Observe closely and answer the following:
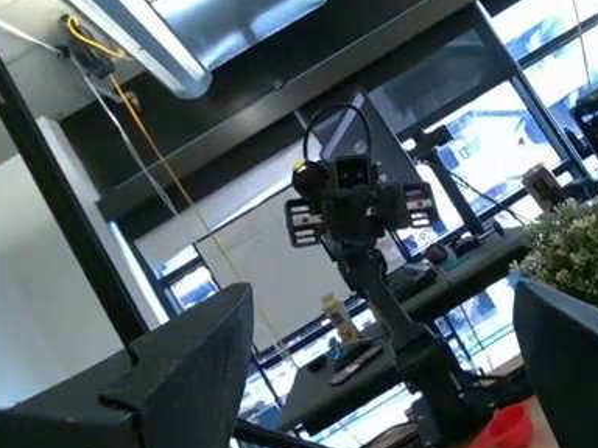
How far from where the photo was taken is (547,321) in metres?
0.088

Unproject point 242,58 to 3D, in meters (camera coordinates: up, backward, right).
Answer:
(1.189, -3.638, -0.397)

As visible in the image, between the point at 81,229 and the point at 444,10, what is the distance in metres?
3.317

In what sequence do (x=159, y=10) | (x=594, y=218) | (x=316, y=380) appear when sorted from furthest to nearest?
(x=159, y=10), (x=316, y=380), (x=594, y=218)

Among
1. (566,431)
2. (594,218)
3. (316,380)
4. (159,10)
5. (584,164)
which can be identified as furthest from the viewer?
(584,164)

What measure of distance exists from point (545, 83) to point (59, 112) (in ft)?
11.375

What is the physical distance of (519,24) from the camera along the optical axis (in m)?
3.463

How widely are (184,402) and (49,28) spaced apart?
134.22 inches

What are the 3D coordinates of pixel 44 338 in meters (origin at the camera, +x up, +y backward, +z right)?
(-0.744, -3.429, -1.647)

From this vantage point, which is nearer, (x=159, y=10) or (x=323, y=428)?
(x=323, y=428)

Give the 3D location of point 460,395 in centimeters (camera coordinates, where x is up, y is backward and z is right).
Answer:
(-26.2, -75.2, 24.6)

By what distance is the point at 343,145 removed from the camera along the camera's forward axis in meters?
1.466

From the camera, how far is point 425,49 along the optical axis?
11.437ft

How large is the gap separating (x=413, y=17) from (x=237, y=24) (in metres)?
1.367

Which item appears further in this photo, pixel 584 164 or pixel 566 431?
pixel 584 164

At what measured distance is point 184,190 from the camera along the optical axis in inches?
146.10

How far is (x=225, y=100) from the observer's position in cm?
365.0

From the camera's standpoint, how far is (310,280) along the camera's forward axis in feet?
10.808

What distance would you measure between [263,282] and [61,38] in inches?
75.34

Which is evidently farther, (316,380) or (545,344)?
(316,380)

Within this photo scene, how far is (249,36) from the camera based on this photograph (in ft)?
9.836

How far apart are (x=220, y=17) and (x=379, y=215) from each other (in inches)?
94.67

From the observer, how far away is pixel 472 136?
135.24 inches
